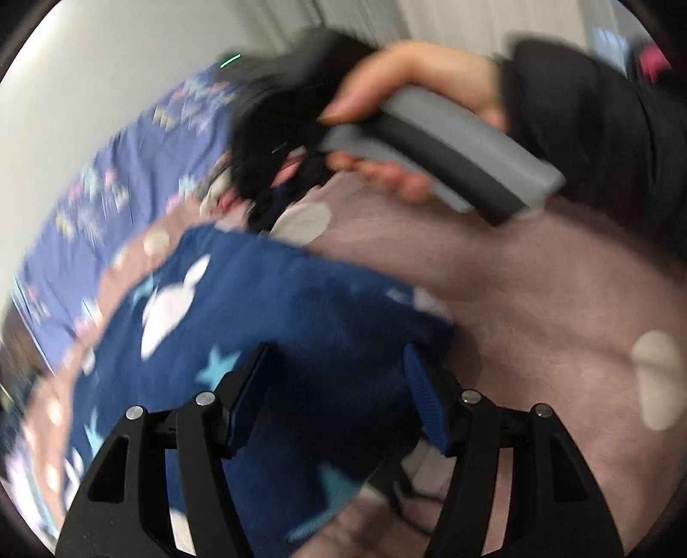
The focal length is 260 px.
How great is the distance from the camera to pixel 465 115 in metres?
0.08

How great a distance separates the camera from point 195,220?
1.786 ft

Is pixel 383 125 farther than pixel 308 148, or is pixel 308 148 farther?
pixel 308 148

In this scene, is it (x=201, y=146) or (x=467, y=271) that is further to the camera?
(x=201, y=146)

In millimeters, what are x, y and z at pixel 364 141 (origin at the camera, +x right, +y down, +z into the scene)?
(11, -65, 112)

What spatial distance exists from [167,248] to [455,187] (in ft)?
1.99

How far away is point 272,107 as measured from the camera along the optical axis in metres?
0.10

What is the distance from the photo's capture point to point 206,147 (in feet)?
2.76

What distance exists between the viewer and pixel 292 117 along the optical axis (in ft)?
0.35

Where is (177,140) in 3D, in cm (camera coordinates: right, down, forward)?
(-64.8, -55.0, 79.2)

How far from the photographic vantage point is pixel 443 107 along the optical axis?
0.283 ft

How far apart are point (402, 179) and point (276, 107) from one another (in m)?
0.07

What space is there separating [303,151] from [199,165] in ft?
3.11

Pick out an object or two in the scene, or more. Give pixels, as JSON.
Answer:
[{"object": "dark blue fleece garment", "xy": [257, 309]}, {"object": "black sleeve", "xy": [601, 128]}, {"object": "pink spotted bedcover", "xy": [515, 291]}]

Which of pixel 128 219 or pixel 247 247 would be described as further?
pixel 128 219

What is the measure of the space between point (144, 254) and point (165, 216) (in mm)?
134

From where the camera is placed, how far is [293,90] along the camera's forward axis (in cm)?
9.3

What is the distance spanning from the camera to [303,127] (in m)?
0.11
